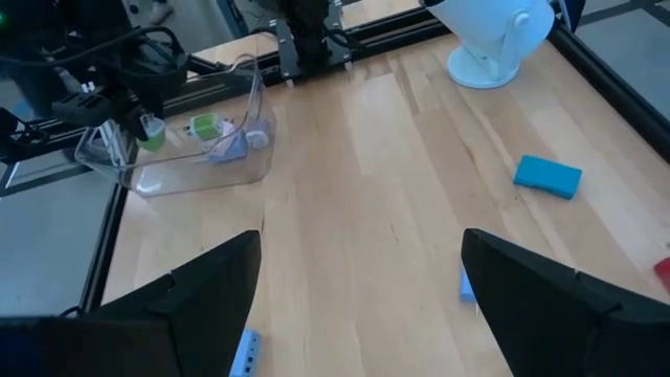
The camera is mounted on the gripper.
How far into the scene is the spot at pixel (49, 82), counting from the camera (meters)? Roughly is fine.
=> ~0.35 m
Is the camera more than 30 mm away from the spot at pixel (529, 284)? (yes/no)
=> yes
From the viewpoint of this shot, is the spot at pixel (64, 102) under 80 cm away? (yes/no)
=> yes
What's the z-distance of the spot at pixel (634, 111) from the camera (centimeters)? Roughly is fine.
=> ~41 cm
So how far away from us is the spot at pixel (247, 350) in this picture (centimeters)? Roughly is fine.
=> ~34 cm
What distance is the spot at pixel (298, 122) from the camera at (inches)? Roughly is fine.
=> ~22 in
